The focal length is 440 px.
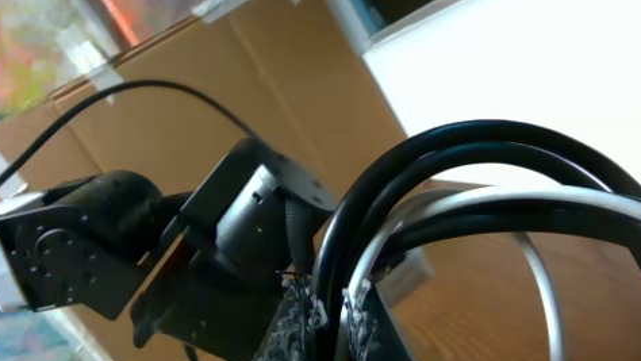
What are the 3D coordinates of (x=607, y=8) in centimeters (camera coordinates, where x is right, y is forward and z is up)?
(33.2, 49.2, 19.8)

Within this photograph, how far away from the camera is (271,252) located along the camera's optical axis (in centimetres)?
23.8

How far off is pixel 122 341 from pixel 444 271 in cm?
65.7

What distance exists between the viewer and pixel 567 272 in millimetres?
567

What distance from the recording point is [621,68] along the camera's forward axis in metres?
0.519

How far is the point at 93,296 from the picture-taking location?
23.0 centimetres

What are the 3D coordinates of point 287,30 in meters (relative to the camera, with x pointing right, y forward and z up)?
(-0.074, 0.969, 0.336)

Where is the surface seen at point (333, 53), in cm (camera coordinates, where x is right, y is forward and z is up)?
(3.0, 100.4, 29.4)

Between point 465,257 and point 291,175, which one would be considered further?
point 465,257

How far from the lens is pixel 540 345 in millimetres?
494

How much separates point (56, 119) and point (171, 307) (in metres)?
0.753

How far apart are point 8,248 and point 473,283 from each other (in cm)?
58.8

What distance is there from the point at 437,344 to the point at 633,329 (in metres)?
0.224

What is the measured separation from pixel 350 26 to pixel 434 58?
28.0 centimetres

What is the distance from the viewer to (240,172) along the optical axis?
0.774 ft

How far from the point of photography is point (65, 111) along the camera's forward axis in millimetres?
839

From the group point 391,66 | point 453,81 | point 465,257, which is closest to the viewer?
point 465,257

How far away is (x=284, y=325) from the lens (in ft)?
0.249

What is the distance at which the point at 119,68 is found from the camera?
0.862 m

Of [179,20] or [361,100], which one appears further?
[361,100]

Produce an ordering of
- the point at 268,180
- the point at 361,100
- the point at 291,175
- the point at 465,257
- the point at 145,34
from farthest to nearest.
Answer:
the point at 361,100 > the point at 145,34 > the point at 465,257 > the point at 291,175 > the point at 268,180

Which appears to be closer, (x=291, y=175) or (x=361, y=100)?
(x=291, y=175)

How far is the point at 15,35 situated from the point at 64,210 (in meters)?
0.793
